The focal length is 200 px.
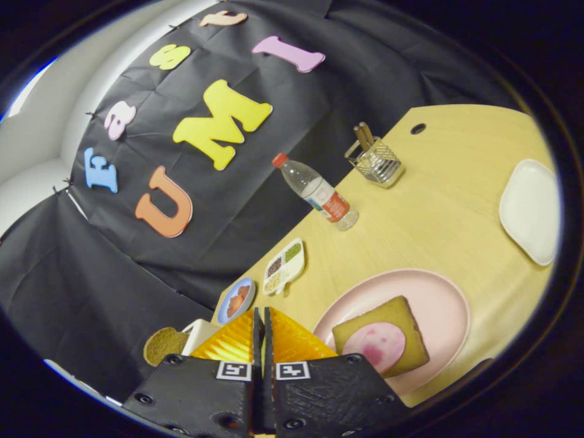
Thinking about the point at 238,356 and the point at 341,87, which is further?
the point at 341,87

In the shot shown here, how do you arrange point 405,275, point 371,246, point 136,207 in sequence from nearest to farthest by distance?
point 405,275
point 371,246
point 136,207

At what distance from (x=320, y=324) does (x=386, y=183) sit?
0.341 meters

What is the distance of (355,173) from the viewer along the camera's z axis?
58.8cm

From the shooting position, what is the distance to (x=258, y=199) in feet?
2.516

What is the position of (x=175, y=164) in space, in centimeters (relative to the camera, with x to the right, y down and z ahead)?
(-48.1, -26.7, 69.5)

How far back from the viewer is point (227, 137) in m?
0.672

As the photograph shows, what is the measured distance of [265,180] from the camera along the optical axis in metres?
0.740

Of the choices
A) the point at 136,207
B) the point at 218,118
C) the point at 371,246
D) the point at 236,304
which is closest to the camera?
the point at 371,246

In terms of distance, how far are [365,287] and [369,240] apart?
126 mm

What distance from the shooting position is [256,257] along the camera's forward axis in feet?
2.831

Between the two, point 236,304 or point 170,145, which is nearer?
point 236,304

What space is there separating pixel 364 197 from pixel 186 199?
2.272 ft

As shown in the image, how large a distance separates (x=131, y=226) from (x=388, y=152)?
109.7 cm

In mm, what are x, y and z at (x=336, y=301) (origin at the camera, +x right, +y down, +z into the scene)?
(69, 138, 262)

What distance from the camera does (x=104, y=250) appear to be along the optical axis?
646 millimetres

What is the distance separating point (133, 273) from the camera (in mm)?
714

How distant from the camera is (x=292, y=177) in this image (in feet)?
1.259

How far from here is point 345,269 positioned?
0.355 meters

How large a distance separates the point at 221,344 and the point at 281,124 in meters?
0.761

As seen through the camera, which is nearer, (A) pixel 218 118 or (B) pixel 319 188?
(B) pixel 319 188

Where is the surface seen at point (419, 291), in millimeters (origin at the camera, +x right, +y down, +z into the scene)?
(162, 101, 191)

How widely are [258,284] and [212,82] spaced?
921 mm
